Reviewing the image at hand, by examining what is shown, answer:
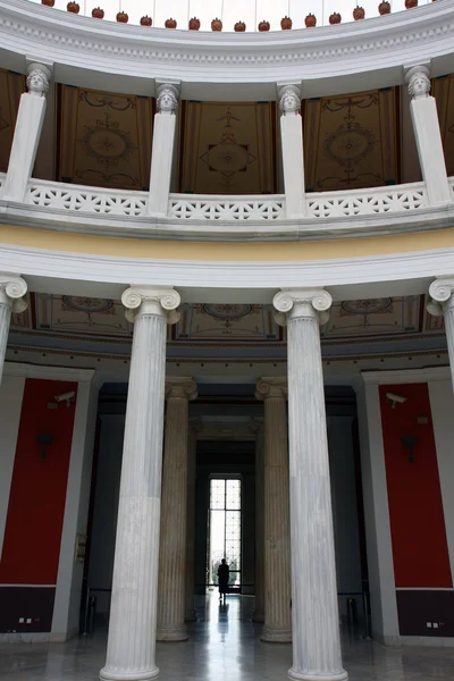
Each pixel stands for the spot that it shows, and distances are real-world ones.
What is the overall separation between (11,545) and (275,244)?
23.9 ft

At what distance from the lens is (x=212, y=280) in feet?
27.7

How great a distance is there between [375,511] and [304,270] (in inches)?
212

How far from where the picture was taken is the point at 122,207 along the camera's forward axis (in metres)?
8.78

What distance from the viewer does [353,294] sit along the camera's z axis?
8.56m

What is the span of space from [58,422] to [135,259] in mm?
4766

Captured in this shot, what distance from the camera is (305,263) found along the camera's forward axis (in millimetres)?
8477

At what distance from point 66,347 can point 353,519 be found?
320 inches

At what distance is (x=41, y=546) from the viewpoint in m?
10.9

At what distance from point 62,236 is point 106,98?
3.53 m

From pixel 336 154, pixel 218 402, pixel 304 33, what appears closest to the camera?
pixel 304 33

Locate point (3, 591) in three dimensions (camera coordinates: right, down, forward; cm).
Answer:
(-399, 450, 1049)

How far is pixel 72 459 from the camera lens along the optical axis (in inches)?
452

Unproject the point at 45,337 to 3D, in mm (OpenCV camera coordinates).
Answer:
(-3662, -57, 11859)

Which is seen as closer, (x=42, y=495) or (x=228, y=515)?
(x=42, y=495)

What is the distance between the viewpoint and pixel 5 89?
10383mm

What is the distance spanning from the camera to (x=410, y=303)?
1081 cm

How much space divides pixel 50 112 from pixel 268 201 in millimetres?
4625

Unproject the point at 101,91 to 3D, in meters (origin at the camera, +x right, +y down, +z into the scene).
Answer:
(-2.19, -4.36, 10.25)

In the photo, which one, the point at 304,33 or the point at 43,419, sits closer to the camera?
the point at 304,33

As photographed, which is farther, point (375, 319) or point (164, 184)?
point (375, 319)

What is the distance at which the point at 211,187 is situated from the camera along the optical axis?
12.3 meters

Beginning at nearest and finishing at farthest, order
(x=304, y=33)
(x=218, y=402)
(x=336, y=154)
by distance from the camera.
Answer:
(x=304, y=33), (x=336, y=154), (x=218, y=402)
